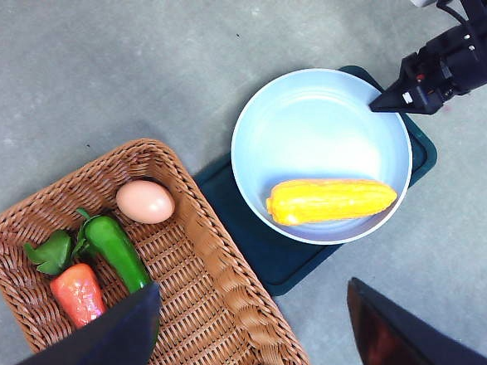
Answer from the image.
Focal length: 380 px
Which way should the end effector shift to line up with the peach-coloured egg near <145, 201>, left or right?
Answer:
For the peach-coloured egg near <145, 201>, it's left.
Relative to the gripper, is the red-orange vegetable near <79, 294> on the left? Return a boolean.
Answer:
True
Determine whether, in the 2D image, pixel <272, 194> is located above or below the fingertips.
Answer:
Pixel <272, 194> appears above the fingertips in the 2D image.
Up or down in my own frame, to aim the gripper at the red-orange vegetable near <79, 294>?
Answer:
It's down.
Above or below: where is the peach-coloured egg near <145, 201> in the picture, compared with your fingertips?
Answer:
The peach-coloured egg near <145, 201> appears above the fingertips in the picture.
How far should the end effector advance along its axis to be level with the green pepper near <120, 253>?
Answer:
Around 22.7 cm to go.
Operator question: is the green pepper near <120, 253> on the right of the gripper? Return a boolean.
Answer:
False
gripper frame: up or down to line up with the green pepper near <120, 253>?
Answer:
For pointing at the green pepper near <120, 253>, the required vertical shift in gripper coordinates is down.
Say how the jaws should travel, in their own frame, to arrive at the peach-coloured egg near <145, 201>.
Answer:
Shift 11.1 cm left, 6.4 cm down and 24.9 cm forward.
